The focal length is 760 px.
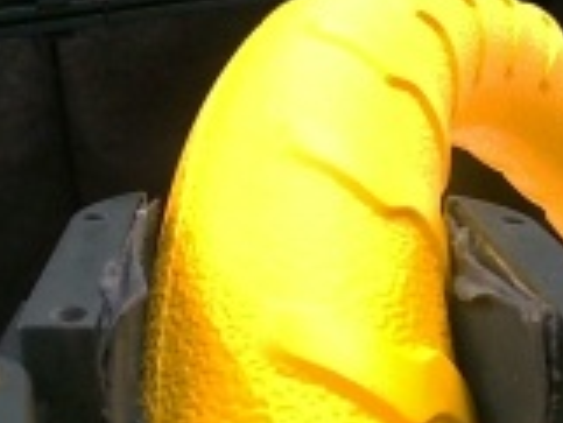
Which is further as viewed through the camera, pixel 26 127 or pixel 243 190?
pixel 26 127

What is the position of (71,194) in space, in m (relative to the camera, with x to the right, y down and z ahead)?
(-0.341, -0.028, 1.213)

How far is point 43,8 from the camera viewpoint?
1034 mm

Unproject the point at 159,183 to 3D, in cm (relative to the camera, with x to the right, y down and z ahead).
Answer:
(-20.5, -4.6, 125.9)

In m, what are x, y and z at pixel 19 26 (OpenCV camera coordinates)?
(-0.364, -0.257, 1.030)

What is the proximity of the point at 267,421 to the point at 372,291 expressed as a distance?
1.8 centimetres

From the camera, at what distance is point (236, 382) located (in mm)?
76

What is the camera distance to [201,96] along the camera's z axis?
1243 millimetres

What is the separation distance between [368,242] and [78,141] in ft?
3.822

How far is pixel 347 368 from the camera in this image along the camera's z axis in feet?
0.247

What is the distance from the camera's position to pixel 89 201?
1.225 meters

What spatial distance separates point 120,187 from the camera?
123.7 cm

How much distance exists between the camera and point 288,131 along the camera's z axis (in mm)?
89

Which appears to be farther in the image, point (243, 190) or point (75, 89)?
point (75, 89)

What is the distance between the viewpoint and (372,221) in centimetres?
8.6

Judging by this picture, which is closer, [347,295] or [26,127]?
[347,295]

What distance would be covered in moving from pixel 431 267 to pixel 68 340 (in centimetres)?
4.1

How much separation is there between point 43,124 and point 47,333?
1.158 meters

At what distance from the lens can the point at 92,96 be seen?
1.183 meters

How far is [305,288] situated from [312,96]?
0.98 inches
